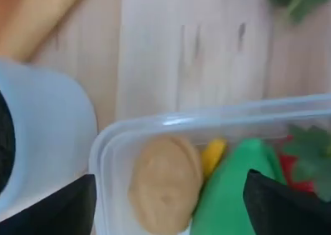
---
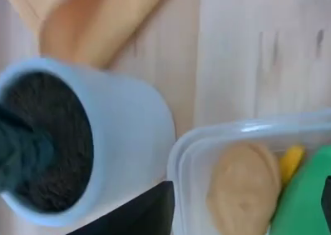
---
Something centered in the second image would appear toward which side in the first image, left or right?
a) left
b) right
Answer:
a)
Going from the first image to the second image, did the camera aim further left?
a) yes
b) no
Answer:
a)
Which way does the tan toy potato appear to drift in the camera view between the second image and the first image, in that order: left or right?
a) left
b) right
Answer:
a)
